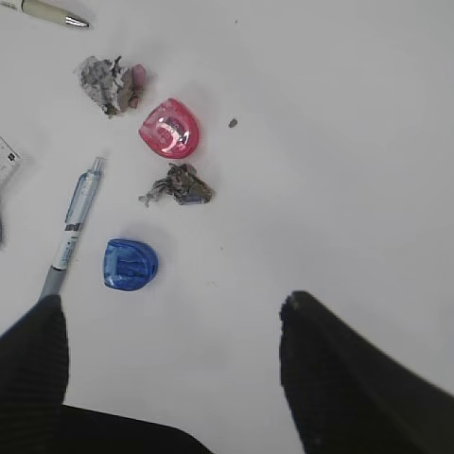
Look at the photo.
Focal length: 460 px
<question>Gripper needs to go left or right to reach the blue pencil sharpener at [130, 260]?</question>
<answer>left</answer>
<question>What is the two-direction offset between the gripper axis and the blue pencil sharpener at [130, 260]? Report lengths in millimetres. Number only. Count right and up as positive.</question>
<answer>(-27, -106)</answer>
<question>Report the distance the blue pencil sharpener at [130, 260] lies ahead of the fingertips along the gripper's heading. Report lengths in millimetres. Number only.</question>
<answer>201</answer>
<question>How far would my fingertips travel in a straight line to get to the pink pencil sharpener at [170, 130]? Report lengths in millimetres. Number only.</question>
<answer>225</answer>
